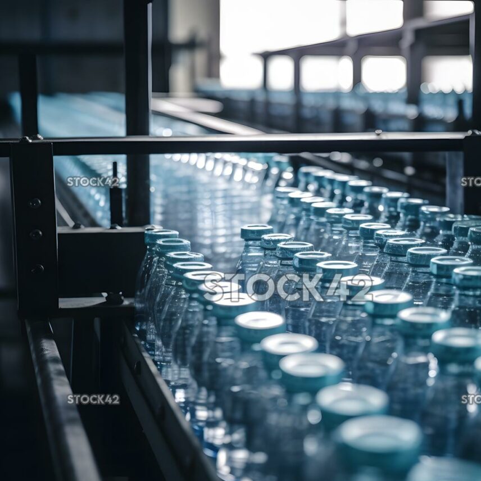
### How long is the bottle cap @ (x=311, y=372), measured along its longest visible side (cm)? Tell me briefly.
The object referred to as the bottle cap @ (x=311, y=372) is roughly 3.0 cm long.

